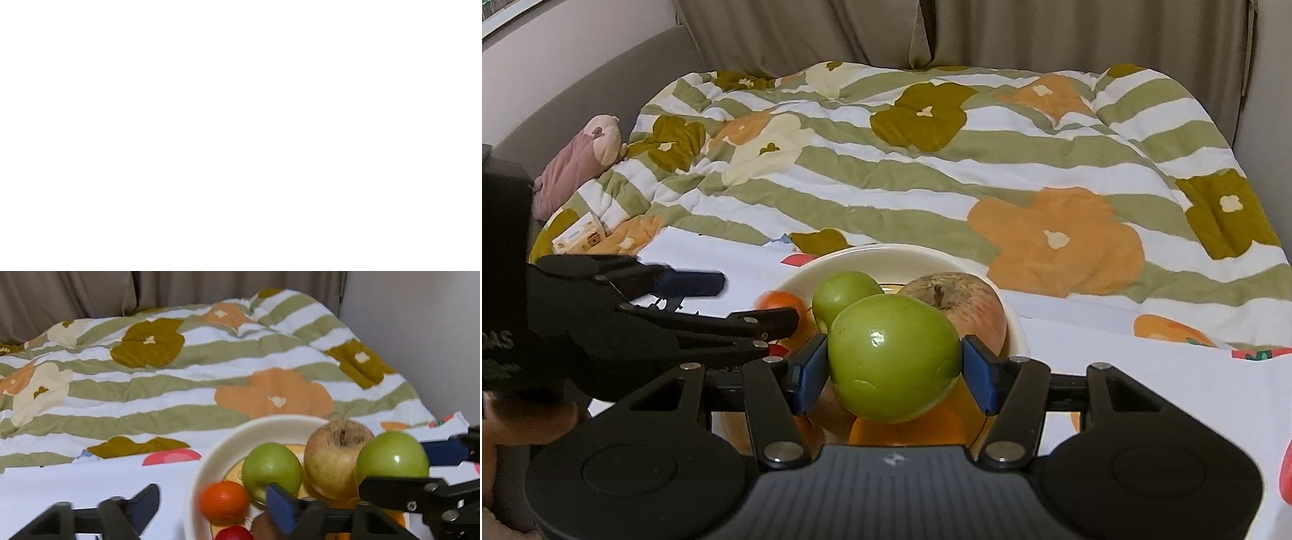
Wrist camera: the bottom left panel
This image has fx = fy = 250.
the mandarin @ (224, 497) breadth (mm) = 40
the small green apple @ (271, 470) camera distance (mm) = 185
the bowl @ (233, 445) camera distance (mm) = 235
